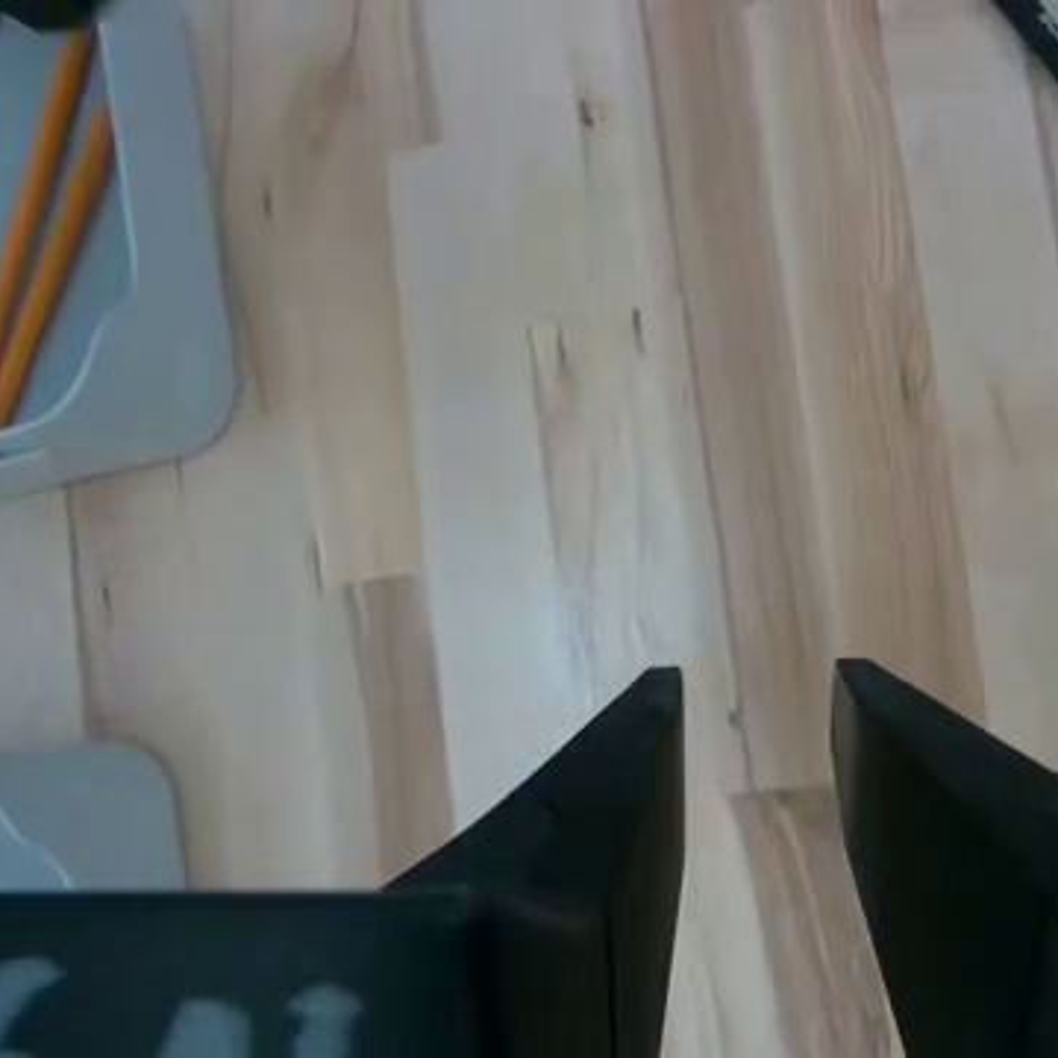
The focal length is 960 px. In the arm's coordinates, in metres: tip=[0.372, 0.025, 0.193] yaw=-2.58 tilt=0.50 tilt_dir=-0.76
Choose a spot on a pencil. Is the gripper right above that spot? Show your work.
Pencil: pixel (77, 60)
Spot straight below the gripper: (782, 681)
Error right in the image ≈ -0.246 m
Error up in the image ≈ 0.221 m
Image right, in the arm's axes = (cos(yaw), sin(yaw)) = (cos(-2.58), sin(-2.58)) = (-0.846, -0.533)
Image up, in the arm's axes = (-sin(yaw), cos(yaw)) = (0.533, -0.846)
Move = error right · image right + error up · image up = -0.246 · (-0.846, -0.533) + 0.221 · (0.533, -0.846) = (0.326, -0.056) m
Goal = tip + move = (0.372, 0.025) + (0.326, -0.056) = (0.698, -0.031) m
Distance to move = √(0.326² + (-0.056)²) = 0.331 m
Lined up (within 0.02 m)? 0.331 ≥ 0.02, so no
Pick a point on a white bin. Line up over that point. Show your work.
White bin: pixel (136, 371)
Spot straight below the gripper: (782, 681)
Error right in the image ≈ -0.192 m
Error up in the image ≈ 0.093 m
Image right, in the arm's axes = (cos(yaw), sin(yaw)) = (cos(-2.58), sin(-2.58)) = (-0.846, -0.533)
Image up, in the arm's axes = (-sin(yaw), cos(yaw)) = (0.533, -0.846)
Move = error right · image right + error up · image up = -0.192 · (-0.846, -0.533) + 0.093 · (0.533, -0.846) = (0.212, 0.024) m
Goal = tip + move = (0.372, 0.025) + (0.212, 0.024) = (0.584, 0.049) m
Distance to move = √(0.212² + 0.024²) = 0.213 m
Lined up already (within 0.02 m)? 0.213 ≥ 0.02, so no
